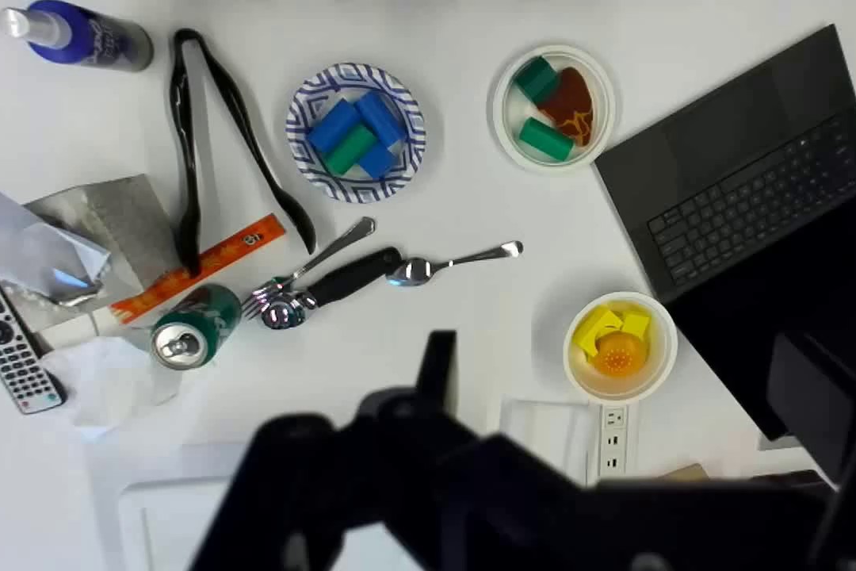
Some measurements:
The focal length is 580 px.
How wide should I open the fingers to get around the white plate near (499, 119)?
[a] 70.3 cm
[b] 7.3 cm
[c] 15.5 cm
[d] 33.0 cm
[c] 15.5 cm
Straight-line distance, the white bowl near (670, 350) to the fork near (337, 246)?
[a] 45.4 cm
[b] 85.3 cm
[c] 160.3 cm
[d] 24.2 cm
[a] 45.4 cm
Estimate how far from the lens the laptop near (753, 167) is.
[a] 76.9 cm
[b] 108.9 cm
[a] 76.9 cm
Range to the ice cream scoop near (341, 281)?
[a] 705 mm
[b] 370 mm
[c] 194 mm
[a] 705 mm
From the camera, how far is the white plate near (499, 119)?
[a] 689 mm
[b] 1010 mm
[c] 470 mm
[a] 689 mm
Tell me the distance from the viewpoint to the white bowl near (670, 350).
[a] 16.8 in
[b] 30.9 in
[b] 30.9 in
